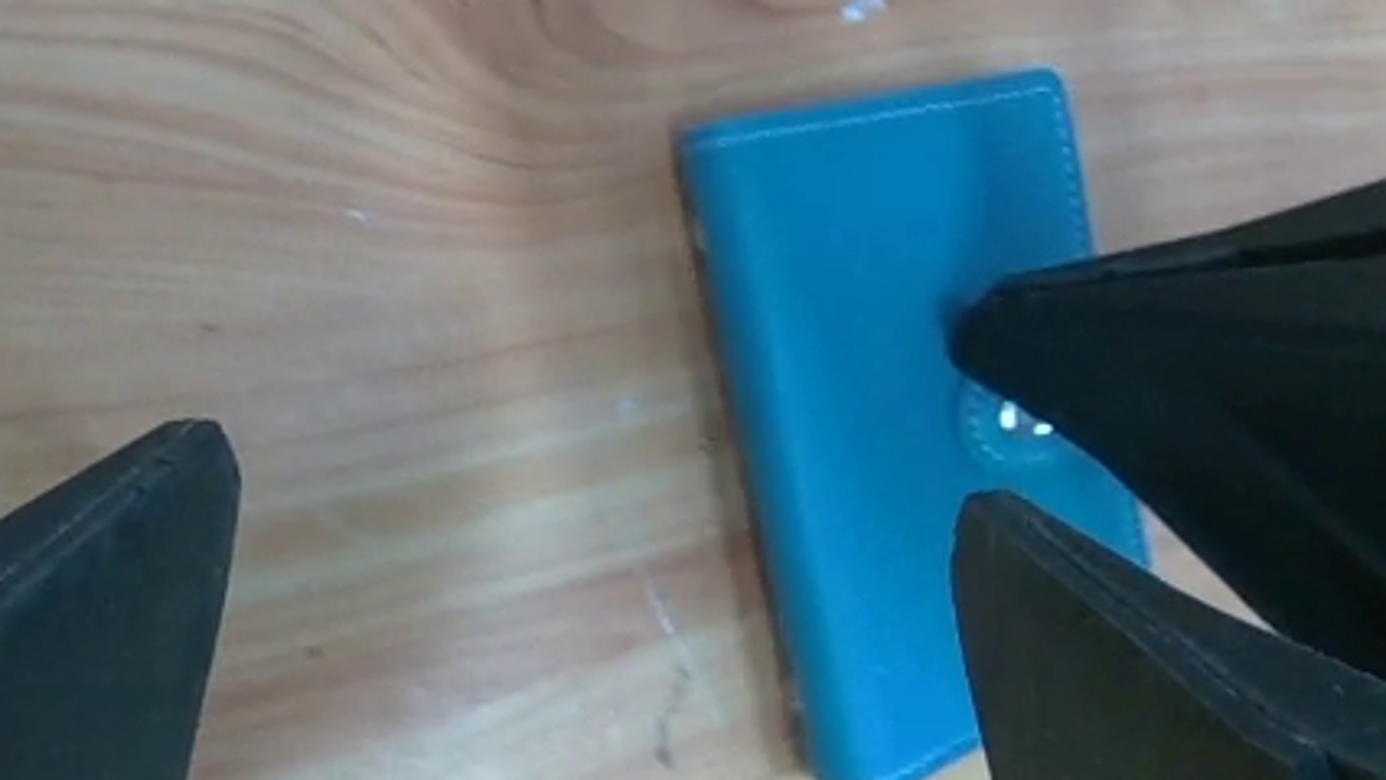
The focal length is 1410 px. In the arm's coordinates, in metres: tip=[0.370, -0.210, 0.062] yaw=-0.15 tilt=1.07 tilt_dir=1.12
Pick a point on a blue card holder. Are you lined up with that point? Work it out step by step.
Blue card holder: pixel (872, 203)
Going straight down, the gripper lands at: (408, 505)
Offset right in the picture ≈ 0.070 m
Offset up in the picture ≈ 0.048 m
Picture right, in the arm's axes = (cos(yaw), sin(yaw)) = (cos(-0.15), sin(-0.15)) = (0.989, -0.149)
Picture up, in the arm's axes = (-sin(yaw), cos(yaw)) = (0.149, 0.989)
Move = offset right * picture right + offset up * picture up = 0.070 * (0.989, -0.149) + 0.048 * (0.149, 0.989) = (0.076, 0.037) m
Goal = tip + move = (0.370, -0.210) + (0.076, 0.037) = (0.446, -0.173) m
Length of the move = sqrt(0.076^2 + 0.037^2) = 0.085 m
Lined up (within 0.02 m)? 0.085 >= 0.02, so no
